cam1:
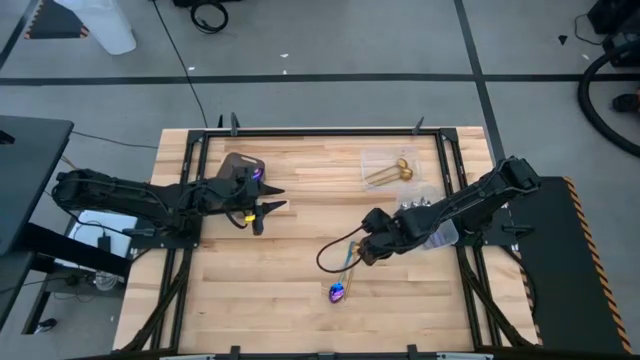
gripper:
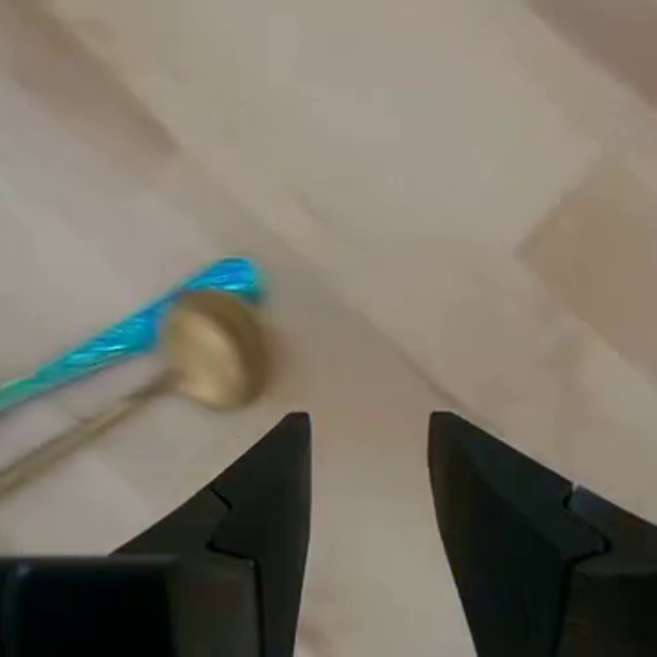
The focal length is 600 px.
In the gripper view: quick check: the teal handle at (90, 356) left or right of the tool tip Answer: Left.
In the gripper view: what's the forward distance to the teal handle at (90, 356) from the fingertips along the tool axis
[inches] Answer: 3.2 inches.
